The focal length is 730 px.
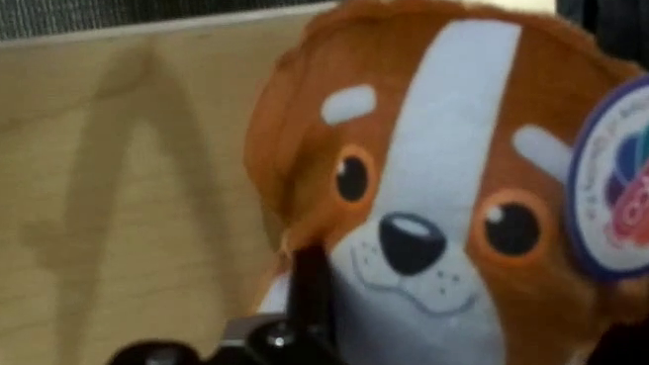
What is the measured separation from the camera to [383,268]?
13.8 cm

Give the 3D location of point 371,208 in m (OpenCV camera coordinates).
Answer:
(0.009, 0.005, 0.140)

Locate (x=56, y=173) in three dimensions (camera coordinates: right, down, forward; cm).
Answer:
(-6.9, -0.2, 19.0)

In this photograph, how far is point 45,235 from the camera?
7.60 inches

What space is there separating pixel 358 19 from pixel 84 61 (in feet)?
0.245

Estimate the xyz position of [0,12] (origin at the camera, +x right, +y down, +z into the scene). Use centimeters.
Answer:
(-40.4, -21.2, 93.6)

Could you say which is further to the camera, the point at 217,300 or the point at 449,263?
the point at 217,300

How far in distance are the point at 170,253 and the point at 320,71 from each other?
0.238 feet

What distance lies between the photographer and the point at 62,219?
0.192m

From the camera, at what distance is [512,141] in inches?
5.19

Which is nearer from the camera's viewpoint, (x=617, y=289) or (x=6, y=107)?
(x=617, y=289)

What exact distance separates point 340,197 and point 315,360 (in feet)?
0.134

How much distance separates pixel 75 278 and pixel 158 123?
4.8cm

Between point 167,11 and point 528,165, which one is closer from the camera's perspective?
point 528,165

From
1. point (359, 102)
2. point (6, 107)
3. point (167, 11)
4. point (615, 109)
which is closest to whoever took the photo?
point (615, 109)

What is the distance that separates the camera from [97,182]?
191 millimetres

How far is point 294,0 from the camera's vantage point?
3.109 feet

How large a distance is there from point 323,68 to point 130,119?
0.061 meters

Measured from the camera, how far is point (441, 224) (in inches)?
5.27

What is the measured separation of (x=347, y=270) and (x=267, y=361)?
3.2 centimetres

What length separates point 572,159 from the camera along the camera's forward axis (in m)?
0.124

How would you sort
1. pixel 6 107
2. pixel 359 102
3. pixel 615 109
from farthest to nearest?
1. pixel 6 107
2. pixel 359 102
3. pixel 615 109

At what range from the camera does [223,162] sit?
19.0cm
